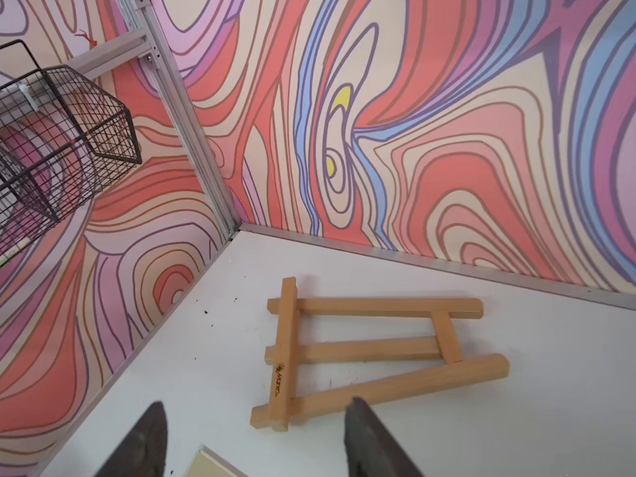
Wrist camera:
Report the depth value at point 301,221. Measure in cm.
Answer:
The depth is 65.1 cm.
I'm trying to tell which is farther from the camera, point 181,212 or point 611,307.
Answer:
My answer is point 181,212.
Between point 356,68 and point 254,474, what's closest to the camera?
Answer:
Point 254,474, it seems.
How far does point 196,247 lie from the point of view of this shot in cm?
Answer:
It's 68.0 cm away.
Point 356,68 to point 254,474, how far in cm?
Answer:
About 46.5 cm, straight-line.
How far is point 25,347 from where the picture was taken in cm?
Answer:
About 41.1 cm.
